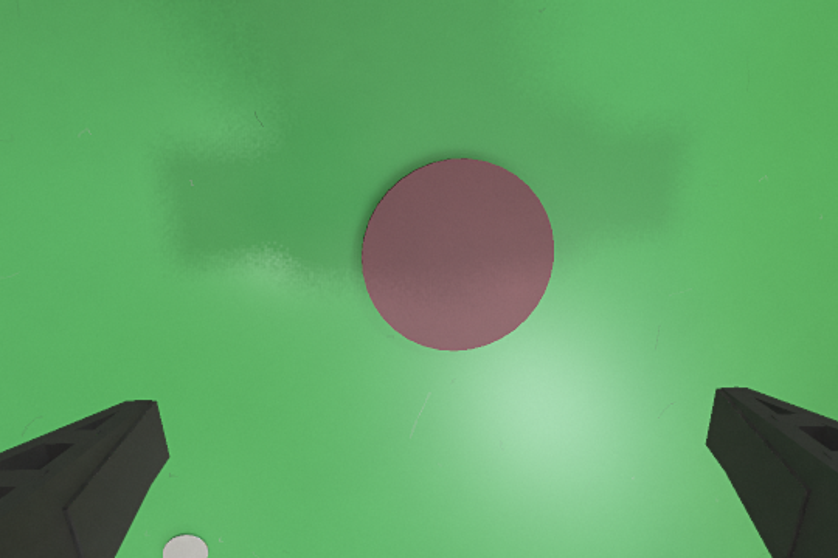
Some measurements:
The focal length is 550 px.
Give me the fingertip distance to the coaster at pixel column 458, row 254.
a: 103 millimeters
b: 169 millimeters
=> b
fingers to the point at column 651, row 516 how far
a: 289 millimeters
b: 573 millimeters
=> a
How far in the gripper's pointing direction does the point at column 5, row 36 lie beyond the fingertips?
a: 308 millimeters
b: 152 millimeters
c: 107 millimeters
d: 216 millimeters
=> b
Operator question: how far should I jog the arm left/right and up/down to center on the point at column 416, row 89?
a: left by 8 millimeters and down by 53 millimeters
b: left by 8 millimeters and up by 53 millimeters
=> b
